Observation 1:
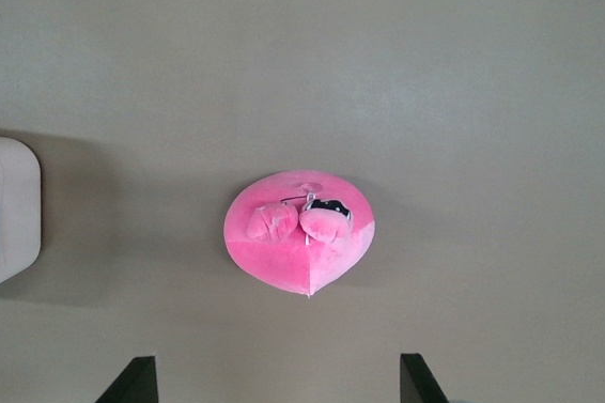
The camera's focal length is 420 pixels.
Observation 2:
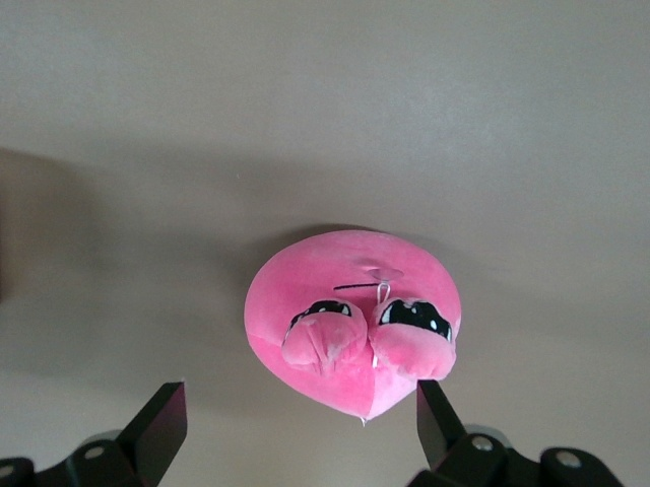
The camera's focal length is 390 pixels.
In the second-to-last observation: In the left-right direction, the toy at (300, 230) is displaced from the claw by 0.8 centimetres to the right.
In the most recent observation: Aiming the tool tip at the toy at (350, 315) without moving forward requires 2.6 centimetres to the right and 0.8 centimetres up.
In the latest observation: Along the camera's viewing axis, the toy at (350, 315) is 24.1 centimetres out.
